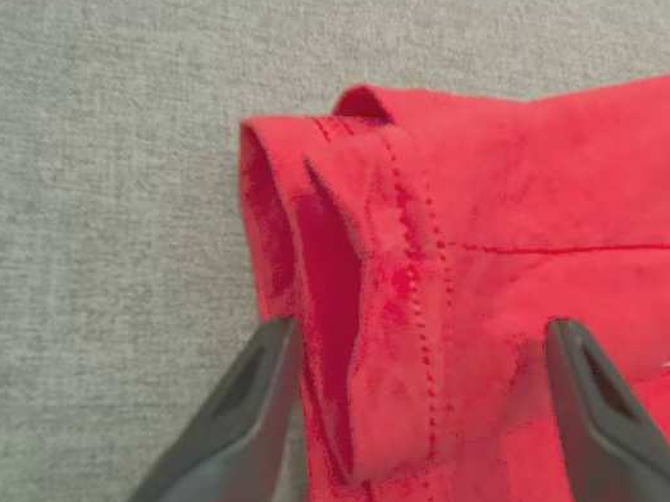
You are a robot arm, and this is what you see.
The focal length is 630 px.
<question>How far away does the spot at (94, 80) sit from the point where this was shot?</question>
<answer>13.7 cm.</answer>
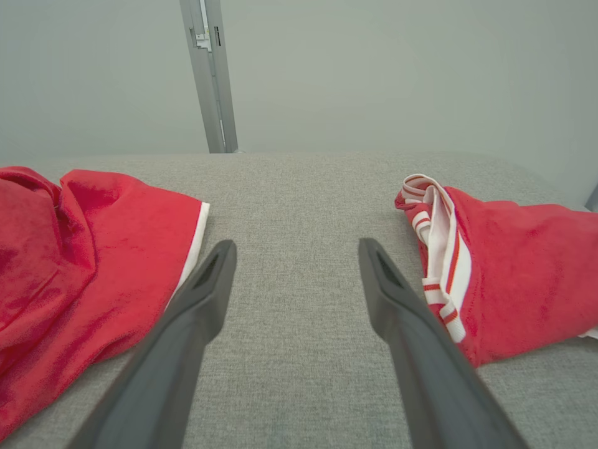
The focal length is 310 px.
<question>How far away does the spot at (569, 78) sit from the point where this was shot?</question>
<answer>65.7 cm.</answer>
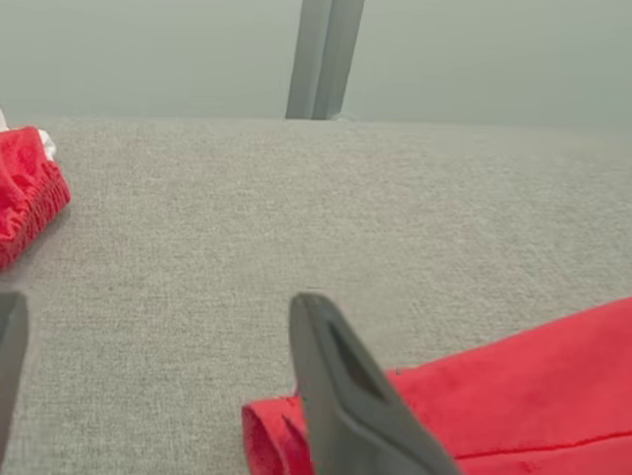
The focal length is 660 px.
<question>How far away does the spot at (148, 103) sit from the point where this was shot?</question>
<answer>74.4 cm.</answer>
